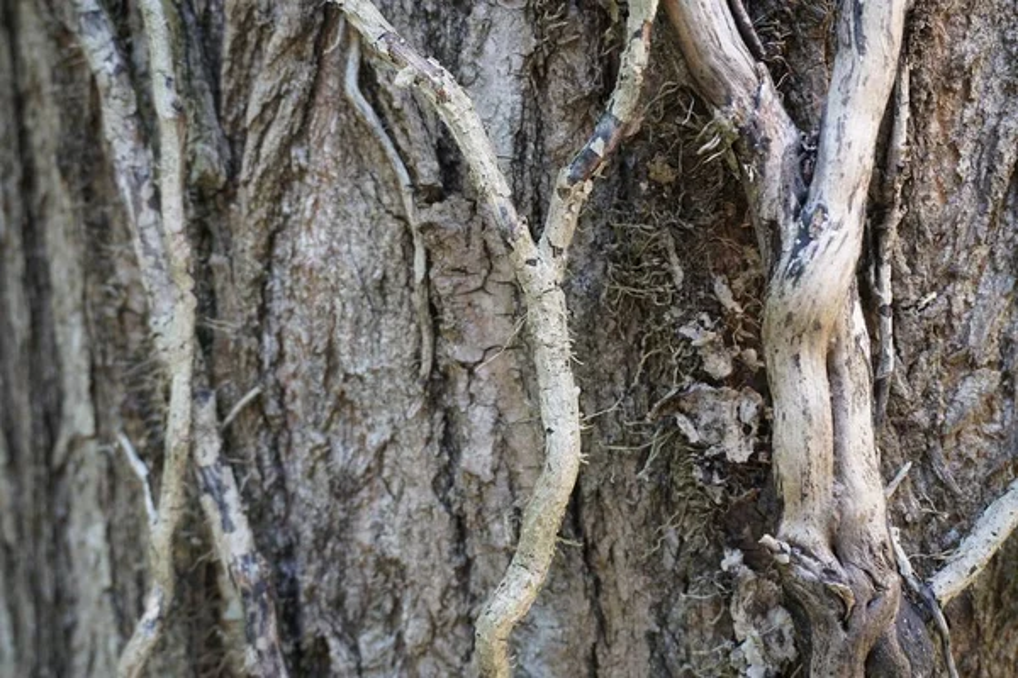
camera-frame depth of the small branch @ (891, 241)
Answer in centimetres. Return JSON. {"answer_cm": 88}
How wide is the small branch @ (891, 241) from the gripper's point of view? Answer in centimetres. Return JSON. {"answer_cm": 1}
